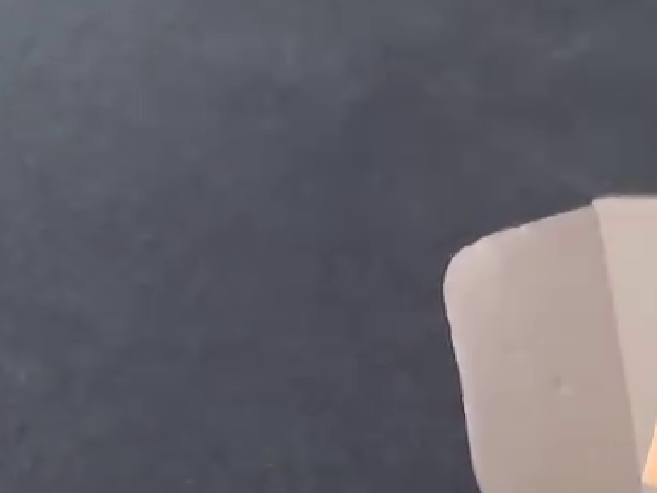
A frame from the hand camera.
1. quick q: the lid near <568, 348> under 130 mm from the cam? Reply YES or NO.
NO
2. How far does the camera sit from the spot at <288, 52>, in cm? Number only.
60.9
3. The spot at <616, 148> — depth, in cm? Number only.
56.2
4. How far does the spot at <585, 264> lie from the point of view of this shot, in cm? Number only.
31.9
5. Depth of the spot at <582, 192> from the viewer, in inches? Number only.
21.0
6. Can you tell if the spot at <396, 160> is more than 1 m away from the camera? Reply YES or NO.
NO
